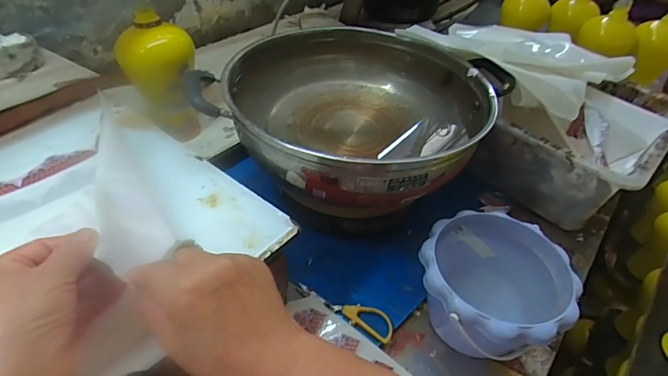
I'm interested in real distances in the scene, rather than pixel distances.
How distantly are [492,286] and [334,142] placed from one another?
272 millimetres

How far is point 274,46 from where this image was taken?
591 mm

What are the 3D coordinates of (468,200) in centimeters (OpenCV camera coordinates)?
(22.7, 2.1, 69.4)

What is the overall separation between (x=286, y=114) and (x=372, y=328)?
306 mm

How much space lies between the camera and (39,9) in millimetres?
714

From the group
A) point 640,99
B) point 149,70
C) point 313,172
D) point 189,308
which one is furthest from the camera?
point 640,99

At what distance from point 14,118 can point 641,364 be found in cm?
89.8

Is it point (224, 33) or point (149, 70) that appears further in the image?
point (224, 33)

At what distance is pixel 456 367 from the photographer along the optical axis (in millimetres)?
463

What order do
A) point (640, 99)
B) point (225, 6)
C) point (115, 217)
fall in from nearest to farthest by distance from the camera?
point (115, 217)
point (640, 99)
point (225, 6)

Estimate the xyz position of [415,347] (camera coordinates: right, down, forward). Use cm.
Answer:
(9.4, 18.5, 47.8)

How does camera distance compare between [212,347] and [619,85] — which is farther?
[619,85]

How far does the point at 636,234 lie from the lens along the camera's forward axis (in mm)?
1078

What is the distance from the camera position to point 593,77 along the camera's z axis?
610 millimetres

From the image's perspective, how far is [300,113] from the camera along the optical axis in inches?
23.14

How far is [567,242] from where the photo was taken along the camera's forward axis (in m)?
0.618

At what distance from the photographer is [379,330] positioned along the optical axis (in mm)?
475

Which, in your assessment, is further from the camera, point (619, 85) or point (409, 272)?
point (619, 85)

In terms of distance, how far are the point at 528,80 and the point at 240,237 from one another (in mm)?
444

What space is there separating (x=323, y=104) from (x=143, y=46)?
10.32 inches

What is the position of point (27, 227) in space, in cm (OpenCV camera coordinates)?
(-30.9, 4.0, 41.5)

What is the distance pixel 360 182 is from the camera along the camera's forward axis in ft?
1.399

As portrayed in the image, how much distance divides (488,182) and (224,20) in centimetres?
75.7
